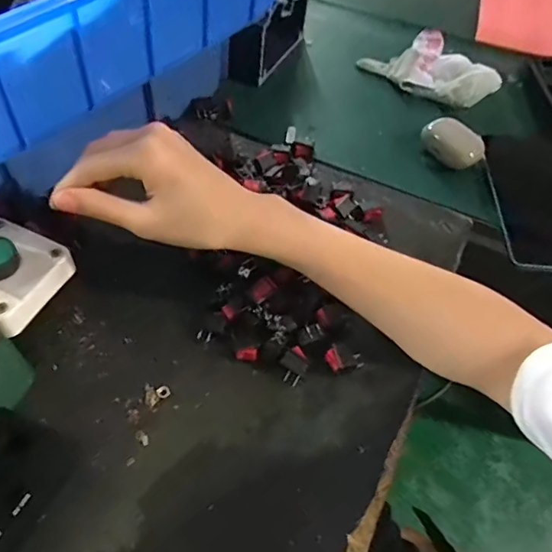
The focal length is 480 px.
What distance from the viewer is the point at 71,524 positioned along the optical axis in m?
0.274

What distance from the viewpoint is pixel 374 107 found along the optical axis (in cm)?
51.9

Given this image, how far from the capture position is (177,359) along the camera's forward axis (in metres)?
0.342

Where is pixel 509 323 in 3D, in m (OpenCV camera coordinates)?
(0.160, 0.033, 0.340)

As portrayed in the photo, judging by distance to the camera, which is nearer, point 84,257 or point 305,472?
point 305,472

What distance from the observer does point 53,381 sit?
0.324 metres

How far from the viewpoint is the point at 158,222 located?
0.967 ft

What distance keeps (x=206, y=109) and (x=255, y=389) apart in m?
0.295

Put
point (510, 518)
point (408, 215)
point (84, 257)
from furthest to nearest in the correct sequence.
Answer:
point (510, 518), point (408, 215), point (84, 257)

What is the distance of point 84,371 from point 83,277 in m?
0.081

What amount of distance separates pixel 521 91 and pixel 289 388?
0.455 m

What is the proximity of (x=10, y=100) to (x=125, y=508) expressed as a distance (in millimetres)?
251

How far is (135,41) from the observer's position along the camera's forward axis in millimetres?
330

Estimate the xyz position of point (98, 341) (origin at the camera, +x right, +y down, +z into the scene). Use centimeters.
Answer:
(-13.0, 4.8, 34.7)

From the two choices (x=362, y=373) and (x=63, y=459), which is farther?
(x=362, y=373)

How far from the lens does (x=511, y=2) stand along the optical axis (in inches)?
31.80

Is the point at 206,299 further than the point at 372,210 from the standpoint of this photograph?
No

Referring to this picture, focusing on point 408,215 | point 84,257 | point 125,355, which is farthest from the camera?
point 408,215

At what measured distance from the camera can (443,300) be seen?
336mm

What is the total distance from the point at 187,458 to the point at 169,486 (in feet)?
0.065

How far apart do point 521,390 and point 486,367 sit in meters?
0.033

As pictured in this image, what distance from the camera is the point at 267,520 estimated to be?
290mm

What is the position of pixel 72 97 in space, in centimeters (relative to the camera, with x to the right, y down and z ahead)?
(-13.5, -11.8, 31.6)
